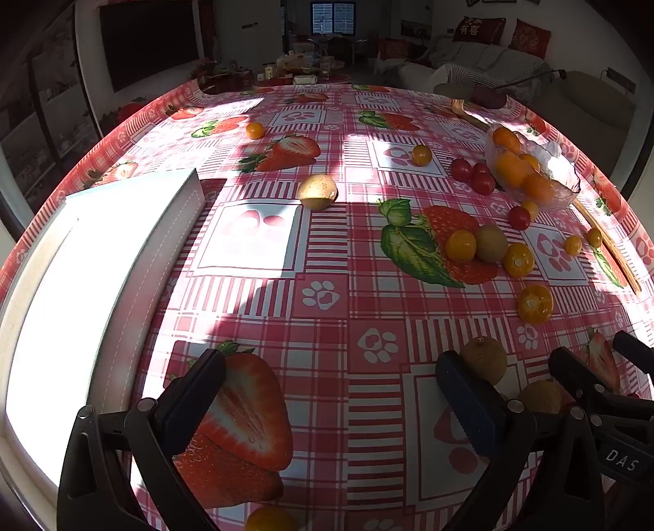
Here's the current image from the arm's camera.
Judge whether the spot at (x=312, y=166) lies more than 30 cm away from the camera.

No.

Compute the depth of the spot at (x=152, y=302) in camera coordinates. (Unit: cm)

Around 12.0 cm.

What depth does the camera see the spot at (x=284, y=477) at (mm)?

Around 81 mm.

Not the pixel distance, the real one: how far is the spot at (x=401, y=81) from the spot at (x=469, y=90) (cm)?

Around 139.6 cm.

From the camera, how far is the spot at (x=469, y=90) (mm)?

Around 839 mm.

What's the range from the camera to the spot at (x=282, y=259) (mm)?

Around 148 mm.

